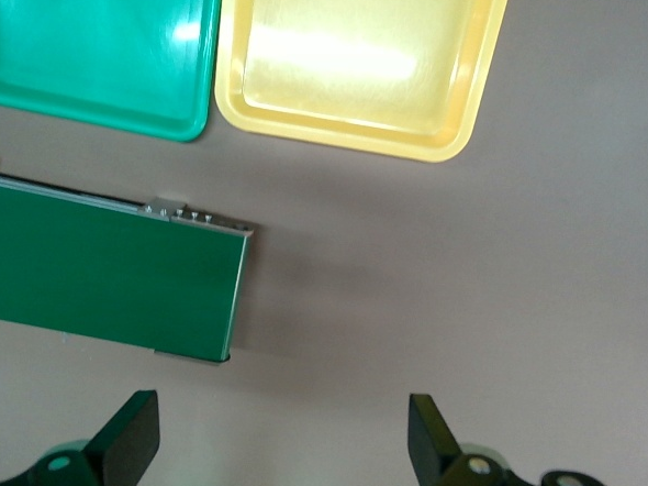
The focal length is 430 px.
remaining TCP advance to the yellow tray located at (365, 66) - 30 centimetres
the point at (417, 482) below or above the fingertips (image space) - below
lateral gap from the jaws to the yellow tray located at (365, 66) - right: 6 centimetres
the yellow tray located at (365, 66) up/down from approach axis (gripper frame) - up: 22 centimetres
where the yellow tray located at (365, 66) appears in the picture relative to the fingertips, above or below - above
